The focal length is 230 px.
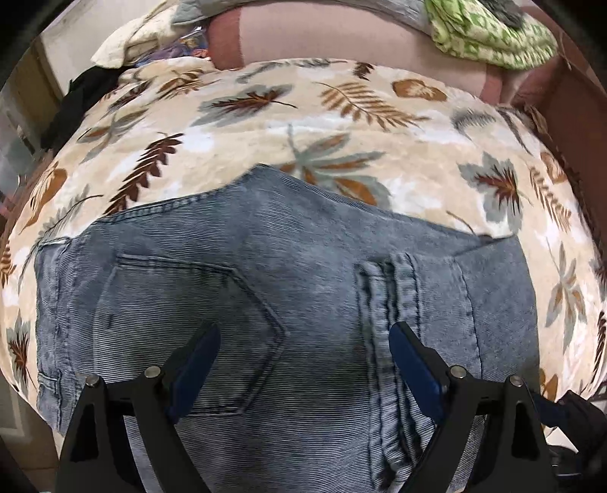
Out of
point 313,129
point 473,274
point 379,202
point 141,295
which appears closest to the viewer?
point 141,295

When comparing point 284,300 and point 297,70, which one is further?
point 297,70

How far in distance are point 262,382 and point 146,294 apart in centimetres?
9.4

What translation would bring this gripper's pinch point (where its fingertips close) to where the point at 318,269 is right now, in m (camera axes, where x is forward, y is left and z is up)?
(0.027, -0.011, 0.029)

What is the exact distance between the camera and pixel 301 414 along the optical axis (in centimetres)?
11.3

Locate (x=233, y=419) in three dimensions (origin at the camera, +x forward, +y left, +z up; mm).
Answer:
(108, 40, -93)

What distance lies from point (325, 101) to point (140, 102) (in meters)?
0.358

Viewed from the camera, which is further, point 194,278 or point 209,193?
point 209,193

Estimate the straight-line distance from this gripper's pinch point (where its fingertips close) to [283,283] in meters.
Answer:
0.032

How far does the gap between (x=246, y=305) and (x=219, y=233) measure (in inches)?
2.37

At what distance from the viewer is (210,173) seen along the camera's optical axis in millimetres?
213

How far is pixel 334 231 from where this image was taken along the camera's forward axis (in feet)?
0.559

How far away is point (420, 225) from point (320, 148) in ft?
0.429

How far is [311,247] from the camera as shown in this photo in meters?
0.164

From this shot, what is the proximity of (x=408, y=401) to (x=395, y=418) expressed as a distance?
0.55 inches

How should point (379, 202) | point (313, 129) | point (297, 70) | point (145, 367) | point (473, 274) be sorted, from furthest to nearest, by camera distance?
point (297, 70), point (313, 129), point (379, 202), point (473, 274), point (145, 367)

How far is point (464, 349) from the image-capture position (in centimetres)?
12.9

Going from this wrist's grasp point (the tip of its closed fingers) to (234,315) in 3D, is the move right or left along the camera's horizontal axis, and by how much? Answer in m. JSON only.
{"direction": "left", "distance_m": 0.042}

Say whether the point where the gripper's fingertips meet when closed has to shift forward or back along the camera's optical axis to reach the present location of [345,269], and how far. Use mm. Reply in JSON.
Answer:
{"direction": "forward", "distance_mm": 28}

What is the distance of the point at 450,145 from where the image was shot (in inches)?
9.53

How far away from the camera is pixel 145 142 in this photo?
0.242 metres

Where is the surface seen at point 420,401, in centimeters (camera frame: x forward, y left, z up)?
(6.9, -4.5, -5.4)

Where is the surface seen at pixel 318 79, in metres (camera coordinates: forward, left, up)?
(0.316, -0.027, 0.318)

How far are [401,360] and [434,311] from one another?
69 mm

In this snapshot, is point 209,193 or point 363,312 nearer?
point 363,312

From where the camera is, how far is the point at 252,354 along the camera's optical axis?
12.9cm

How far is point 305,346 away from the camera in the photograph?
0.440 ft
